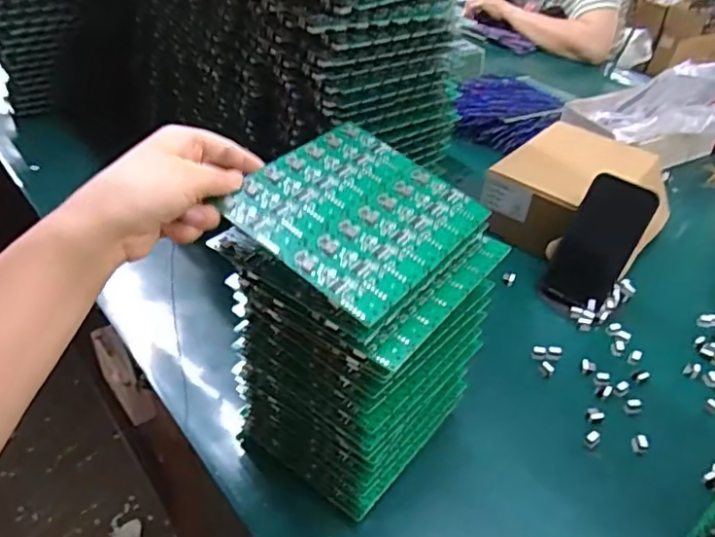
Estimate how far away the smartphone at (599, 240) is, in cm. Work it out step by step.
Opposite edges: (630, 183), (566, 306)
Actual size parallel to the image plane ≈ 15.8 cm
Apparent size = √((630 - 566)² + (306 - 183)²) = 139 px
Focal length ≈ 590 px
Distance = focal length · actual size / apparent size = 590 · 15.8 / 139 = 67.1 cm
